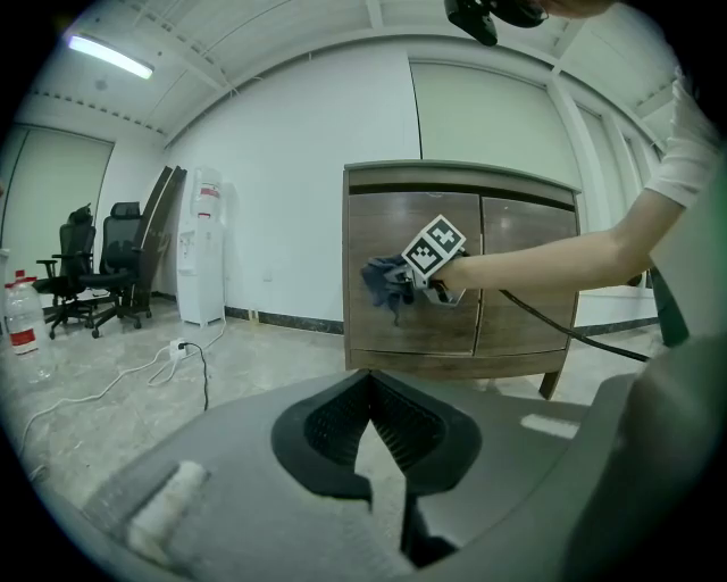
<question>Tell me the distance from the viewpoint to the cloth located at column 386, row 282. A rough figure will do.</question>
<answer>About 16 inches.</answer>
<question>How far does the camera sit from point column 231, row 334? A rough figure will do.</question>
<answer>About 37 inches.</answer>
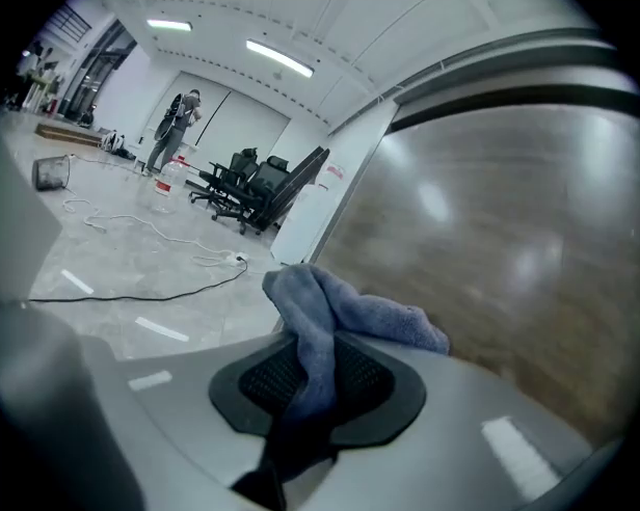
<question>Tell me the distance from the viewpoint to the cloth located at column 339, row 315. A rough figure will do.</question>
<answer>About 4 inches.</answer>
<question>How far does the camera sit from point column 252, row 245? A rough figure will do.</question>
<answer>About 61 inches.</answer>
